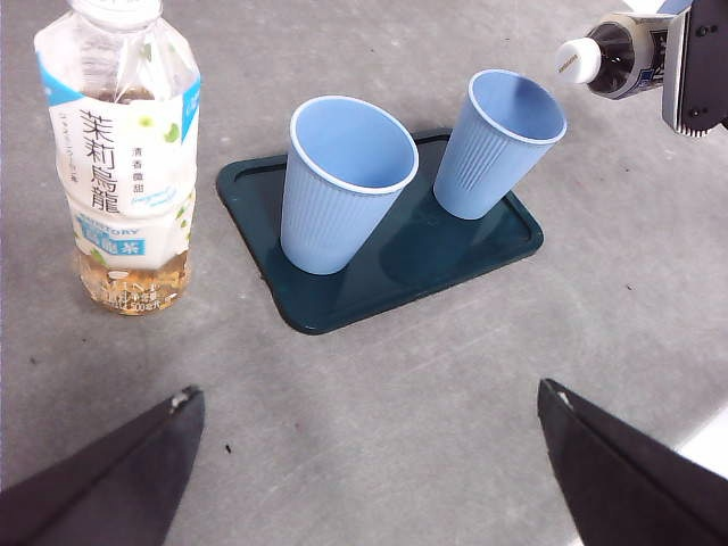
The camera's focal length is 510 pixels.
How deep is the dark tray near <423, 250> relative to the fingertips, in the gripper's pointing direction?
The dark tray near <423, 250>: 12.2 inches.

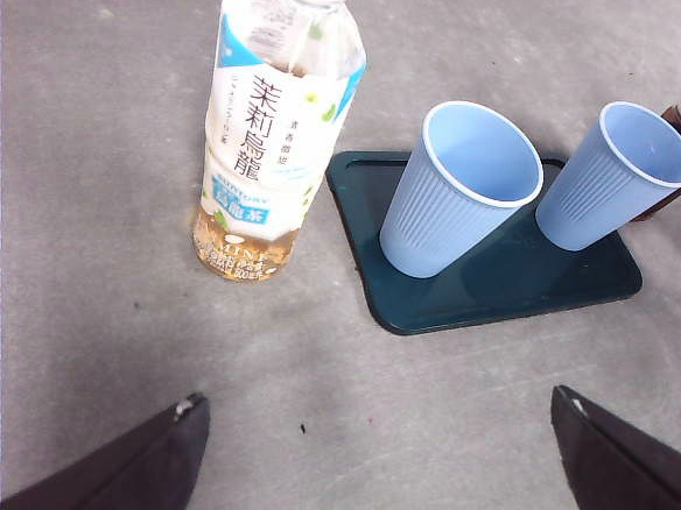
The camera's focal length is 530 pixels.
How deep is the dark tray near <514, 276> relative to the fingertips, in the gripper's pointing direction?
The dark tray near <514, 276>: 11.8 inches.

